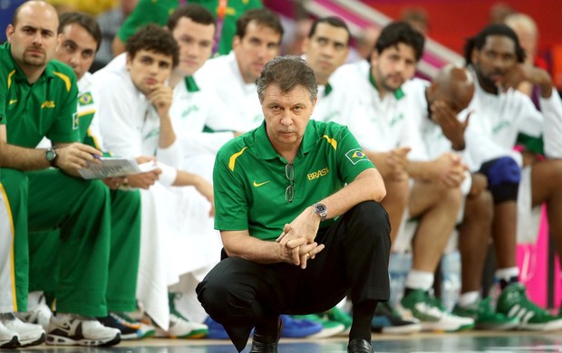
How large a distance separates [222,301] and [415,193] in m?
5.93

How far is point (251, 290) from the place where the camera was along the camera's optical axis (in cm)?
848

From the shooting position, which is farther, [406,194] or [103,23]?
[103,23]

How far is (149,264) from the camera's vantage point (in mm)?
11930

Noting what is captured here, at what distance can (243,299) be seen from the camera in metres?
8.41

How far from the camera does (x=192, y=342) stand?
465 inches

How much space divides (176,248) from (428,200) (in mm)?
2178

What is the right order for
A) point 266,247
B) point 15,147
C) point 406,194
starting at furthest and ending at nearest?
point 406,194
point 15,147
point 266,247

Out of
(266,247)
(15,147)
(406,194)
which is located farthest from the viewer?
(406,194)

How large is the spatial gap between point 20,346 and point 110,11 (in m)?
7.67

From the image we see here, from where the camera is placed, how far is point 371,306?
331 inches

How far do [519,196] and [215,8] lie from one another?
8.72 ft

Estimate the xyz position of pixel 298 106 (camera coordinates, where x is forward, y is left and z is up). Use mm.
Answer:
(8484, -71, 280)

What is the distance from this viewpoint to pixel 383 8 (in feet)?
89.6

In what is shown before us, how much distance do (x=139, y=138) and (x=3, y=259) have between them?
262 cm

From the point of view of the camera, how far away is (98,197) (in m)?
10.9

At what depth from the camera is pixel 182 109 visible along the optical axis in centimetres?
1338

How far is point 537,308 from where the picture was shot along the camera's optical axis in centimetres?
1441

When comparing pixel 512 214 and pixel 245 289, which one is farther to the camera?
pixel 512 214

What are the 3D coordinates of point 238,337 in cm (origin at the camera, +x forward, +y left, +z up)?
(855, 17, -65)

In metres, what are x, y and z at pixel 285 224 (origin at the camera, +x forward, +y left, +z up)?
(8.51, -0.02, -0.19)

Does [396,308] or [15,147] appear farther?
[396,308]
